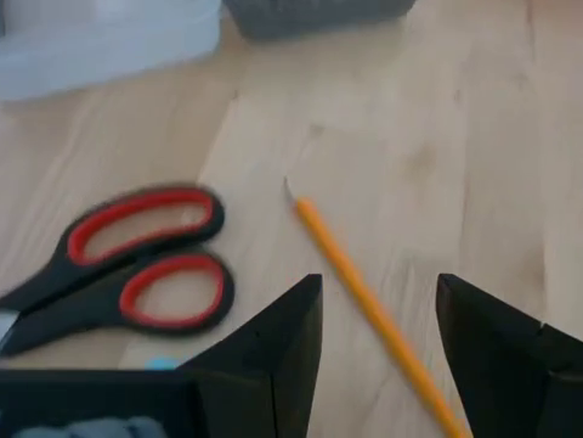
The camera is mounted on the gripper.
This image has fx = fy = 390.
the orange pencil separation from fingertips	7.4cm
